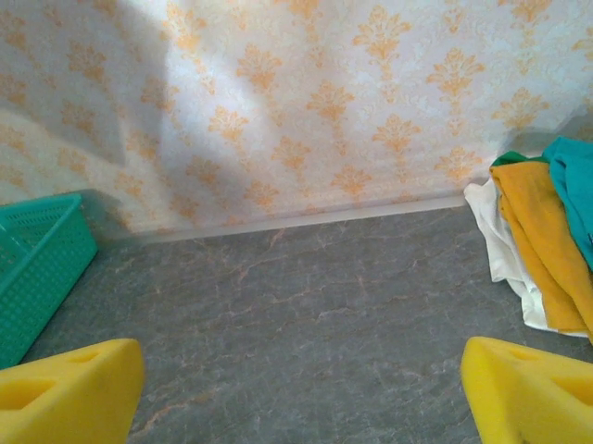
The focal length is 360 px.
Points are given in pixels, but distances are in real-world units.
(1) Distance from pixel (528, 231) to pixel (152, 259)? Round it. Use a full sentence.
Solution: The 3D distance between pixel (152, 259) and pixel (528, 231) comes to 21in.
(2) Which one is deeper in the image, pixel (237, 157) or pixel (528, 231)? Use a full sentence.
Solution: Of pixel (528, 231) and pixel (237, 157), the more remote from the camera is pixel (237, 157).
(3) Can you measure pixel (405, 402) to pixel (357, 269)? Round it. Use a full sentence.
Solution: As the crow flies, pixel (405, 402) to pixel (357, 269) is 6in.
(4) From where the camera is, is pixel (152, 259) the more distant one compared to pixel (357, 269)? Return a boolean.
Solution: True
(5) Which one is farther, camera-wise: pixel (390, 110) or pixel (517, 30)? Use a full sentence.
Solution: For pixel (390, 110) versus pixel (517, 30), the deeper object is pixel (390, 110).
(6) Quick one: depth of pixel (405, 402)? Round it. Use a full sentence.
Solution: The distance from the camera to pixel (405, 402) comes out to 13in.
